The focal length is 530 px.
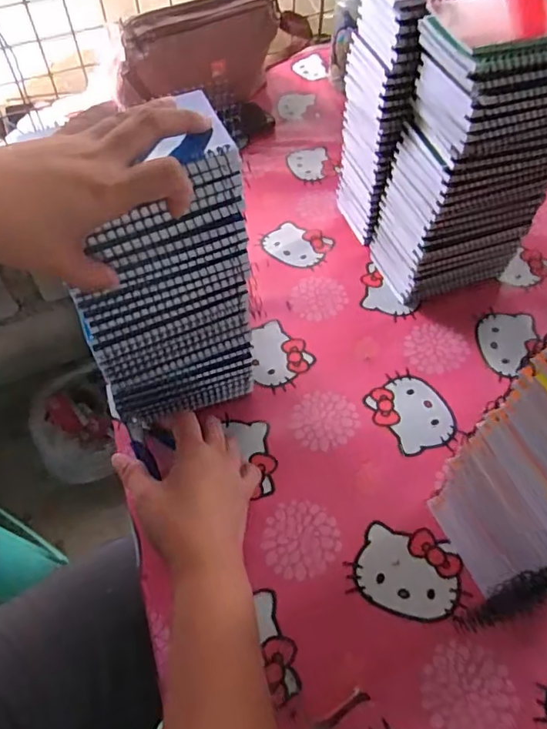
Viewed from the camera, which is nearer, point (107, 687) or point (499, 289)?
point (107, 687)

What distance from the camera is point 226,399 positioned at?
53.7 centimetres

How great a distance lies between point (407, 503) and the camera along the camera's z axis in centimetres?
49.1

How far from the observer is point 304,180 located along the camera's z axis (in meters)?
0.724

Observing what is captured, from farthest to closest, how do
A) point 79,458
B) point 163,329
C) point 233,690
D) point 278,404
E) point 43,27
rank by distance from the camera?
point 79,458 > point 43,27 > point 278,404 > point 163,329 > point 233,690

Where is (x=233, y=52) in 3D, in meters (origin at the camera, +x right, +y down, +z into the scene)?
(-0.060, -0.472, 0.750)

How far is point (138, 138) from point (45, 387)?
42.58 inches

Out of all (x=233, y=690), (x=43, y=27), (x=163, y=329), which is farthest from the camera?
(x=43, y=27)

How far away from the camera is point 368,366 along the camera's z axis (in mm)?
569

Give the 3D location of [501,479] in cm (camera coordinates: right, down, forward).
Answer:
(14.3, 7.1, 35.2)

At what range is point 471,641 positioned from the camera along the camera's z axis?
1.446 ft

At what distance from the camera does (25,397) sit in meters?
1.254

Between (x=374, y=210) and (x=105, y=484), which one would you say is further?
(x=105, y=484)

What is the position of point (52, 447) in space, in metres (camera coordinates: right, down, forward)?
(-0.501, 0.184, 1.192)

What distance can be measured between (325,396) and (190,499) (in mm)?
203

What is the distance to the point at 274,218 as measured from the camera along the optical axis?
686 mm

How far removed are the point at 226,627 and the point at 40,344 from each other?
1.023m

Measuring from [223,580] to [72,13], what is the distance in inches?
32.88

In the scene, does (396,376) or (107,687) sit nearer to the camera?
(107,687)

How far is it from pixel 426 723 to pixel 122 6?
0.960 m

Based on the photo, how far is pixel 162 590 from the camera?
0.450 meters

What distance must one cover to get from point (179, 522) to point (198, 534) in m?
0.017

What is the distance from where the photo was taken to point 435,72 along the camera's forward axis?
0.441 m
